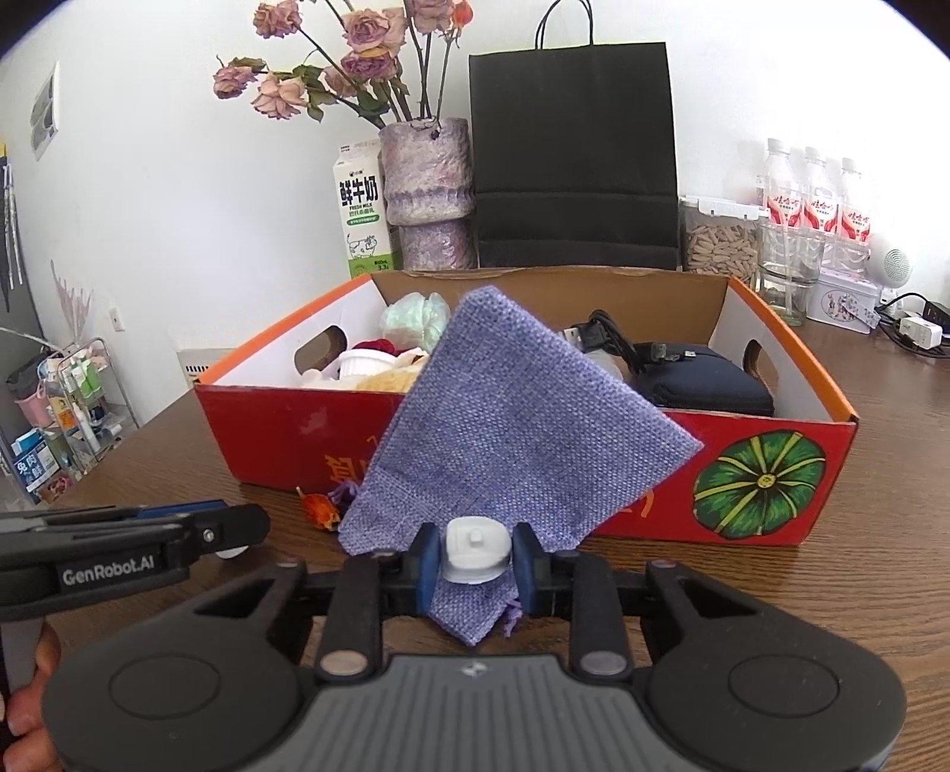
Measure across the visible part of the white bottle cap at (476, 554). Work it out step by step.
Physical size: about 2.0 cm
Edge pixels: (476, 516), (476, 584)
Size in pixels = 584 - 516 = 68 px
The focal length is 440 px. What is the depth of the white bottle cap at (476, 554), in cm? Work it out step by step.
Distance = focal length * physical size / size in pixels = 440 * 2.0 / 68 = 12.9 cm
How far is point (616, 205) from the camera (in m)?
0.458
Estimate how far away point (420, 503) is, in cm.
19.5
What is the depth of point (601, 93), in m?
0.390
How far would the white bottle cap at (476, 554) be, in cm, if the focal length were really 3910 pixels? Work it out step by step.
Distance = focal length * physical size / size in pixels = 3910 * 2.0 / 68 = 115.0 cm
